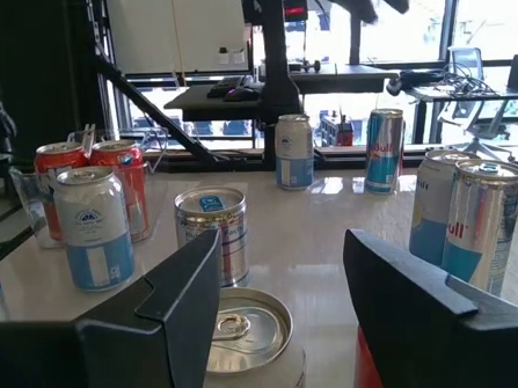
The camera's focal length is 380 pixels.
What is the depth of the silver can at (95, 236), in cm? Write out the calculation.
True size: about 12.6 cm
Endpoints: (84, 168), (104, 290)
Size in pixels = sqrt((104 - 84)^2 + (290 - 168)^2) = 124 px
Distance from the camera = focal length * true size / size in pixels = 380 * 12.6 / 124 = 38.6 cm
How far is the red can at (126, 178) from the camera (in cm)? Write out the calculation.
True size: about 10.7 cm
Endpoints: (107, 142), (147, 216)
Size in pixels = sqrt((147 - 107)^2 + (216 - 142)^2) = 84 px
Distance from the camera = focal length * true size / size in pixels = 380 * 10.7 / 84 = 48.4 cm
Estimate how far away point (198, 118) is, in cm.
126.1
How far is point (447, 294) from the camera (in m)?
0.066
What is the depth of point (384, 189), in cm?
62.6
